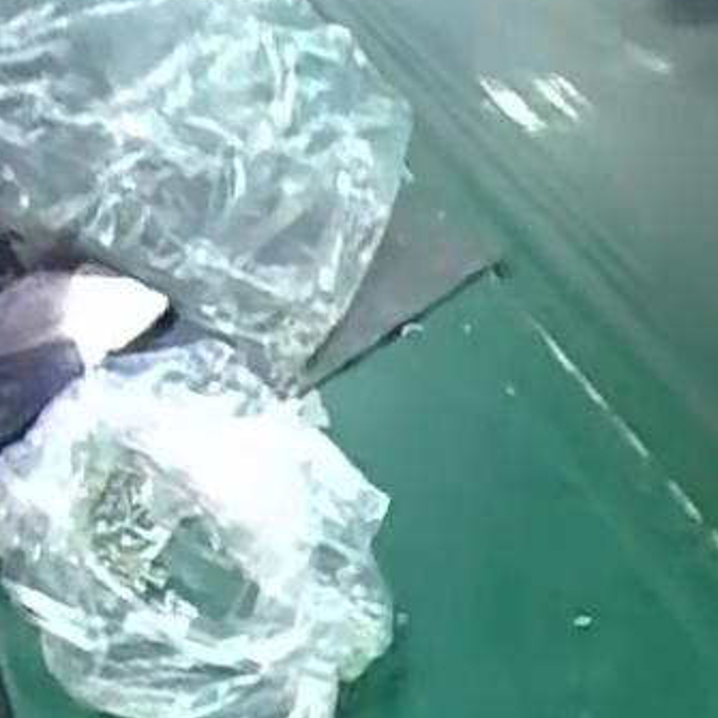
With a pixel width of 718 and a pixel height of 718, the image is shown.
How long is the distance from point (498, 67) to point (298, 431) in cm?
75.1

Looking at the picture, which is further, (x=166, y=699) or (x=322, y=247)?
(x=322, y=247)

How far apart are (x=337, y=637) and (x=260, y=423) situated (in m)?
0.12

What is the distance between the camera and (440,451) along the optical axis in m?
0.61

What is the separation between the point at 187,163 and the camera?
2.364 ft

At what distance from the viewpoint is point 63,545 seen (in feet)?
1.68

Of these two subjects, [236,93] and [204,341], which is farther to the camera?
[236,93]

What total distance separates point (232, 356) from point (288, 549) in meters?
0.11

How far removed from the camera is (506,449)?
2.000ft

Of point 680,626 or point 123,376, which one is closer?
point 680,626

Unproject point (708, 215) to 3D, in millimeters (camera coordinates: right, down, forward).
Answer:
(328, -135, 1242)

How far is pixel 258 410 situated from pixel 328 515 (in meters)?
0.07

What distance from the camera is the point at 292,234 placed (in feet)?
2.37

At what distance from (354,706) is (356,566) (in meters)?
0.06

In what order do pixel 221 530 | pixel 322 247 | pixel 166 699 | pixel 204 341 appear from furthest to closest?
pixel 322 247 → pixel 204 341 → pixel 221 530 → pixel 166 699

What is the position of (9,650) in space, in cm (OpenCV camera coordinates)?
(-13.1, 10.9, 49.5)

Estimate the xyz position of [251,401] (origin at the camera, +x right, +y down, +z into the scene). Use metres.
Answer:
(-0.046, 0.019, 0.571)

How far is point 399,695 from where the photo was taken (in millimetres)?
488

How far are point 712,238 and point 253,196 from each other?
0.64 m

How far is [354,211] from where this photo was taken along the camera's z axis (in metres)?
0.72

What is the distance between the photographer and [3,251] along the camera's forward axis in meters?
0.68

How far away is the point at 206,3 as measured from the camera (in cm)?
74.8

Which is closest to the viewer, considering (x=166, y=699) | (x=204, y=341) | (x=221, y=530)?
(x=166, y=699)
